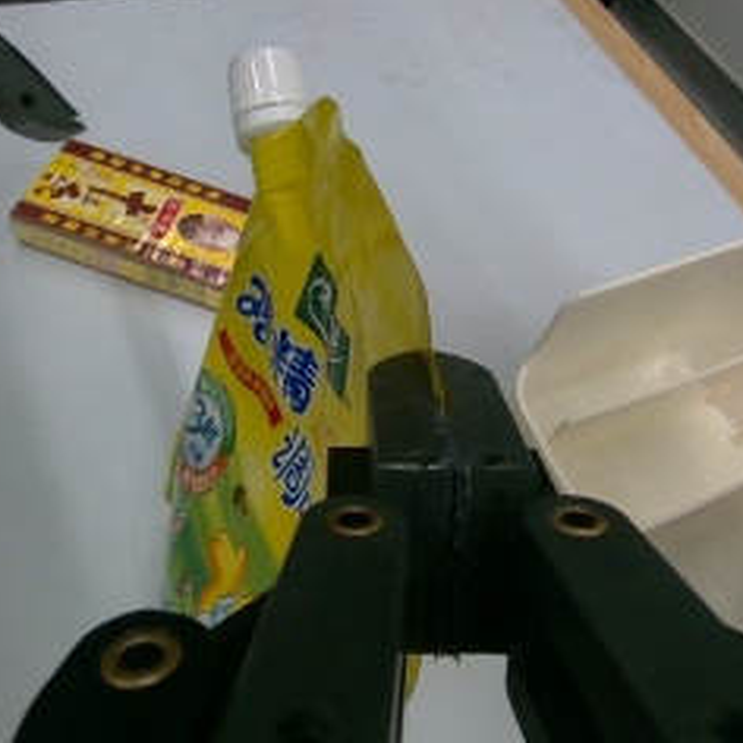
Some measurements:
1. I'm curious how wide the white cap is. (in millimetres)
To grasp the white cap, the gripper must open about 19 mm.
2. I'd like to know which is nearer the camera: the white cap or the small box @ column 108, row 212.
Weighing the white cap against the small box @ column 108, row 212 for camera distance, the nearer is the white cap.
